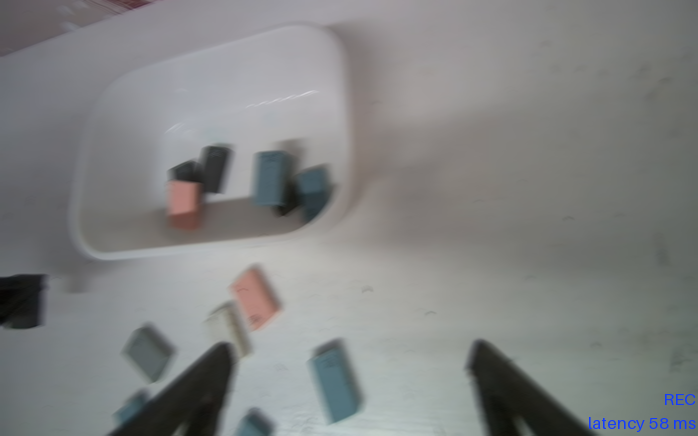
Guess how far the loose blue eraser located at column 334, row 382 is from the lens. 7.4 in
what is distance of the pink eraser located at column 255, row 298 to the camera 8.5 in
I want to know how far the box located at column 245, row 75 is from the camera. 9.1 in
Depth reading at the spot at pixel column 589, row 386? 6.4 in
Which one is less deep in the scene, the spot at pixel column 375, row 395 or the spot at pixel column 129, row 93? The spot at pixel column 375, row 395
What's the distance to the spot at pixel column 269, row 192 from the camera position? 8.2 in
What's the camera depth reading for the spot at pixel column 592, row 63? 7.9 in
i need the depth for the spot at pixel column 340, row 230 8.7 in
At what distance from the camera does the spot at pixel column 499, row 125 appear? 8.2 in
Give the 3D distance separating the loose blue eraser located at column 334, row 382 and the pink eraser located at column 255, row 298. 3.6 in
